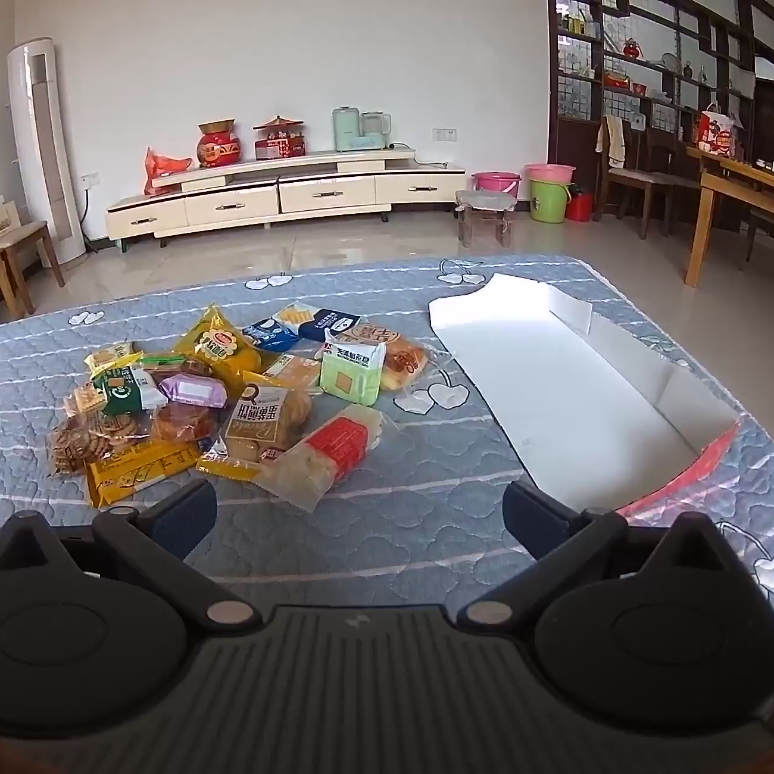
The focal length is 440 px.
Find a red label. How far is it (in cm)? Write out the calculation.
Location: (344, 439)
Edge pixels: (328, 424), (358, 463)
Size in the image = sqrt((358 - 328)**2 + (463 - 424)**2) = 49 px
Real size ~ 3.6 cm
Distance = focal length * real size / size in the image = 440 * 3.6 / 49 = 32.3 cm
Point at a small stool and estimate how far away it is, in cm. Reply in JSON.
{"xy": [490, 205], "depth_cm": 205.5}
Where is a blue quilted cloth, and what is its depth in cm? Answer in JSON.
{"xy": [414, 527], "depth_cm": 27.6}
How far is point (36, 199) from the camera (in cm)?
216.3
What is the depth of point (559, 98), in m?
2.497
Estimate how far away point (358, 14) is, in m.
2.090
